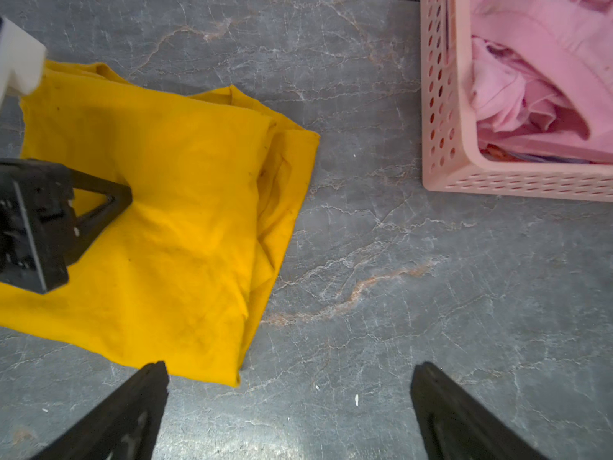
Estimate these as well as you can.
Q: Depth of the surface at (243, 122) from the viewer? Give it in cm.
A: Approximately 21.4 cm
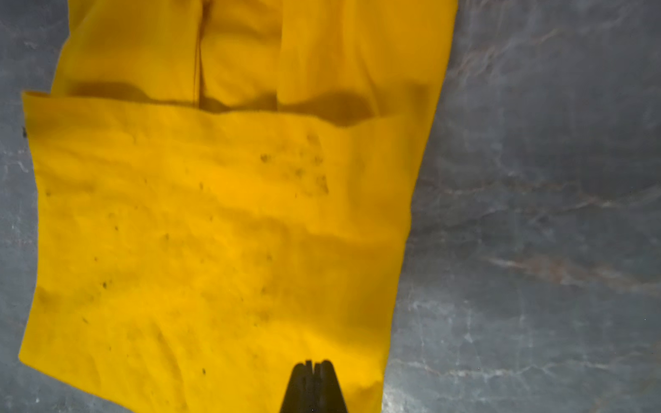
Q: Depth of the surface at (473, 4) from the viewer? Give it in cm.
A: Approximately 13.6 cm
